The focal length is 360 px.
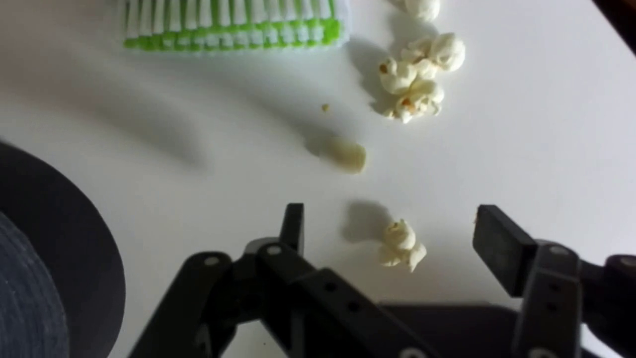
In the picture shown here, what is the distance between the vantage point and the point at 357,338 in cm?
7.4

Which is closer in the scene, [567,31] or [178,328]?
[178,328]

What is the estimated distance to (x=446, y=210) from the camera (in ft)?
0.636

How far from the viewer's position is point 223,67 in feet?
0.584

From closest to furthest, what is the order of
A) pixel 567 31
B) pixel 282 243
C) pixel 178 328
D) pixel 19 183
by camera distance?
pixel 178 328 → pixel 282 243 → pixel 19 183 → pixel 567 31

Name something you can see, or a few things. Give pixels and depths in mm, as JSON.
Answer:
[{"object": "green-and-white brush", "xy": [234, 25], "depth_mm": 141}]

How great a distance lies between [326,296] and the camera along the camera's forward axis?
0.089 meters

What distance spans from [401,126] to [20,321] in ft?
0.606

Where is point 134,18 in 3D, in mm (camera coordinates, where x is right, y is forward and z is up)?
(-73, 144, 64)

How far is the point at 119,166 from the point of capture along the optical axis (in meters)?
0.184

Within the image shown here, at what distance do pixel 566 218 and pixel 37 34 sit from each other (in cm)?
28.2

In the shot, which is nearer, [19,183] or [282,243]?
[282,243]

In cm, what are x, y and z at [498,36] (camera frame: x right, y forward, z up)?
(8.8, 18.0, 7.1)

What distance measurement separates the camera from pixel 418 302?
20.1 cm

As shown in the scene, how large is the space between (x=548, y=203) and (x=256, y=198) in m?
0.156

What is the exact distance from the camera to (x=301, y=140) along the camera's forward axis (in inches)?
7.28

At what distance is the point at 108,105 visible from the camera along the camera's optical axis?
7.03 inches

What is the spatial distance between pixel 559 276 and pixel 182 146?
0.164 m
